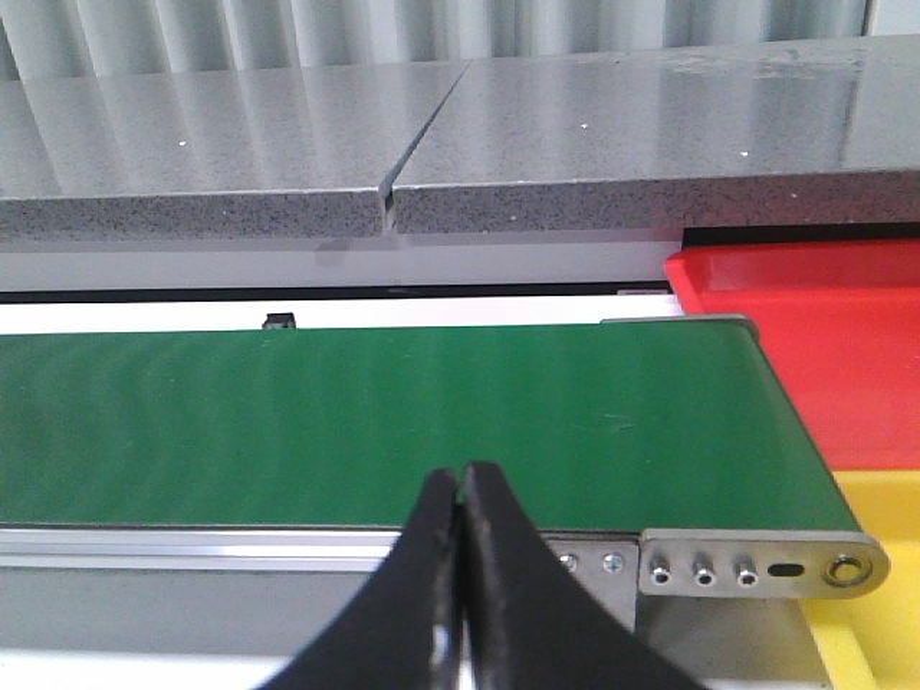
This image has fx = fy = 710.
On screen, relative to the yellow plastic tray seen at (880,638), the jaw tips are higher.
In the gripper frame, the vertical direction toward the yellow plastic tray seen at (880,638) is down.
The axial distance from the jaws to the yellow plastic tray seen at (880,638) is 12.5 centimeters.
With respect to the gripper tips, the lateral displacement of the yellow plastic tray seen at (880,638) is 16.5 centimeters to the right.
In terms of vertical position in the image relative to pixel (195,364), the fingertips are further down.
